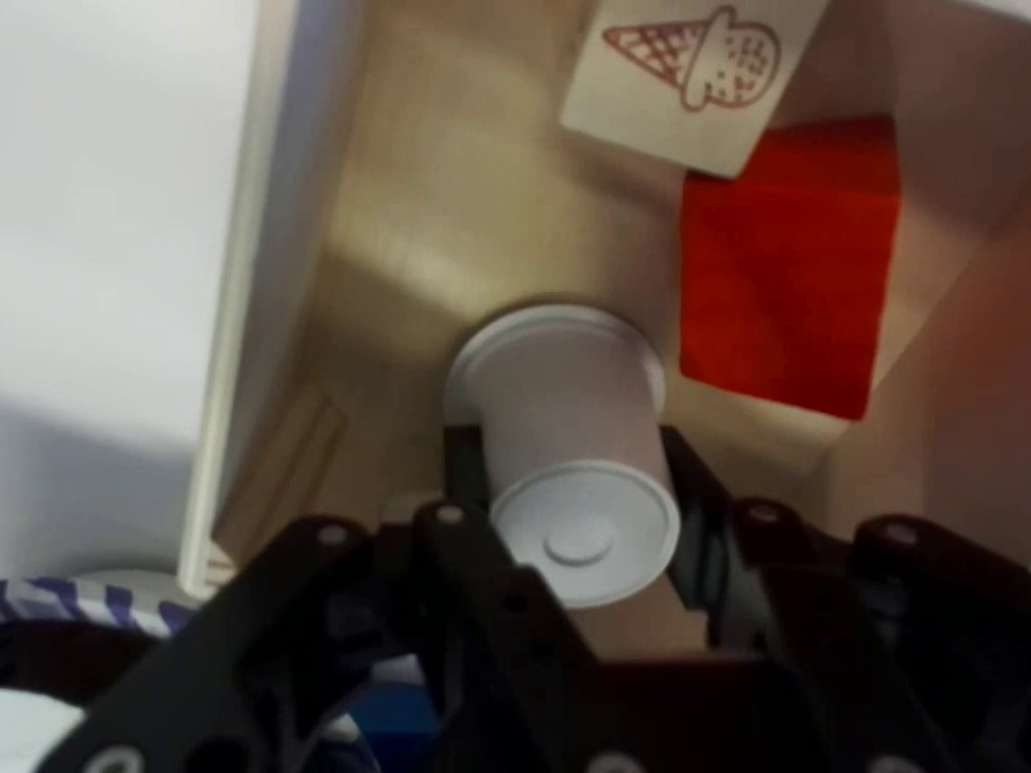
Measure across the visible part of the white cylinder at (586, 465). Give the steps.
Actual span ≈ 6.4 cm
Edges: (516, 311), (642, 586)
Apparent span = √((642 − 516)² + (586 − 311)²) = 302 px
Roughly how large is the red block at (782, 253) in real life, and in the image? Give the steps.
Actual span ≈ 5.0 cm
Edges: (760, 396), (803, 127)
Apparent span = √((803 − 760)² + (396 − 127)²) = 272 px
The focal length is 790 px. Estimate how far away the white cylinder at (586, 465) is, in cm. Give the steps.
Distance from the camera = focal length × actual span / apparent span = 790 × 6.4 / 302 = 16.7 cm
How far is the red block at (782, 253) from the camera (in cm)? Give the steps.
Distance from the camera = focal length × actual span / apparent span = 790 × 5.0 / 272 = 14.5 cm
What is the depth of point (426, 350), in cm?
18.8
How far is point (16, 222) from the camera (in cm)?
18.7
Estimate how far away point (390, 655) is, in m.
0.122
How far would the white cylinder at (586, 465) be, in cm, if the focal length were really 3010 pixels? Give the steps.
Distance from the camera = focal length × actual span / apparent span = 3010 × 6.4 / 302 = 63.8 cm
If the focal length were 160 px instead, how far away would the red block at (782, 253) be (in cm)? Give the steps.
Distance from the camera = focal length × actual span / apparent span = 160 × 5.0 / 272 = 2.9 cm
